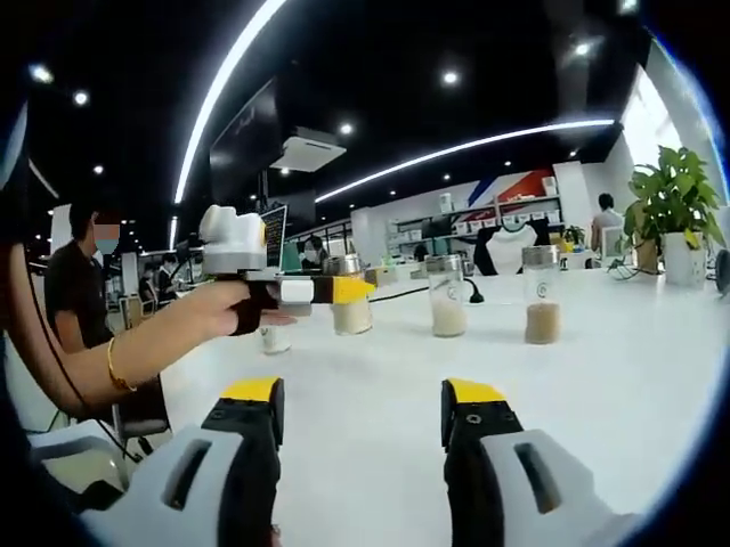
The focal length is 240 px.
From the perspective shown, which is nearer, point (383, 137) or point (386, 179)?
point (383, 137)

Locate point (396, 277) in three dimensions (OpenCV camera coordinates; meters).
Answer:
(0.515, 0.059, 3.572)

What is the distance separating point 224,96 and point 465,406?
3.149 meters

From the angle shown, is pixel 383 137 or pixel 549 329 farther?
pixel 383 137

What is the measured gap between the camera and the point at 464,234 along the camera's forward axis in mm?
4912

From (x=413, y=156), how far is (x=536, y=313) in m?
4.679

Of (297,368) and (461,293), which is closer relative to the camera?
(297,368)

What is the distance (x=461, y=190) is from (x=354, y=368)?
5.678m

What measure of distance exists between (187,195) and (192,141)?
247.7 cm

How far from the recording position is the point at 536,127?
2.315m

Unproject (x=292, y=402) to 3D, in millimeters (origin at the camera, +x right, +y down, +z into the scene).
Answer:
(-67, 125, 202)

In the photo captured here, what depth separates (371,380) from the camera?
242 mm

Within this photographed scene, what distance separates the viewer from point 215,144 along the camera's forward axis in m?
0.918

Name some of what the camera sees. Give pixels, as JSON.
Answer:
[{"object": "person", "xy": [74, 291]}]

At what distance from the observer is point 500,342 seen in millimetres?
278

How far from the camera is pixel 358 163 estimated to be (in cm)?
436.1

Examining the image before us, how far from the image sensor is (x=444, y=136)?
3.438 m

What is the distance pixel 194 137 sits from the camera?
1.934m
